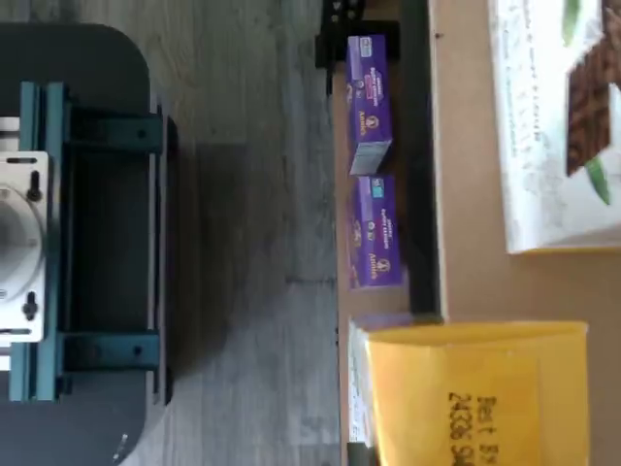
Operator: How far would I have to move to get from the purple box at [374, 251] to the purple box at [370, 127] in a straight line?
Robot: 0.16m
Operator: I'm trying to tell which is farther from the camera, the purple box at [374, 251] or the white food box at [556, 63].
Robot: the purple box
